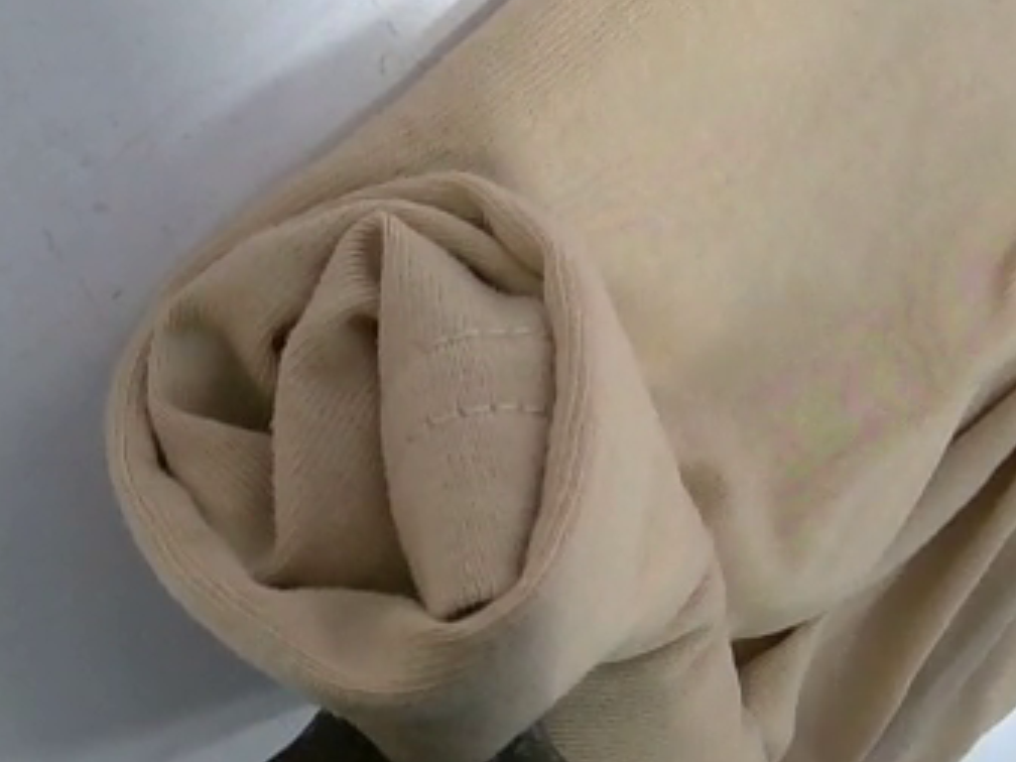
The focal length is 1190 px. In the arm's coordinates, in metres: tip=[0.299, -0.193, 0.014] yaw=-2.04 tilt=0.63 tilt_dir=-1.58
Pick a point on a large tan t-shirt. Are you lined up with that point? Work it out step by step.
Large tan t-shirt: at (721, 382)
Spot straight below the gripper: (417, 644)
Gap right in the picture ~ 0.046 m
Gap up in the picture ~ 0.027 m
Picture right, in the arm's axes = (cos(yaw), sin(yaw)) = (cos(-2.04), sin(-2.04)) = (-0.452, -0.892)
Picture up, in the arm's axes = (-sin(yaw), cos(yaw)) = (0.892, -0.452)
Move = gap right * picture right + gap up * picture up = 0.046 * (-0.452, -0.892) + 0.027 * (0.892, -0.452) = (0.003, -0.053) m
New position = tip + move = (0.299, -0.193) + (0.003, -0.053) = (0.302, -0.246) m
Distance to move = sqrt(0.003**2 + (-0.053)**2) = 0.053 m
Lined up (within 0.02 m)? 0.053 >= 0.02, so no
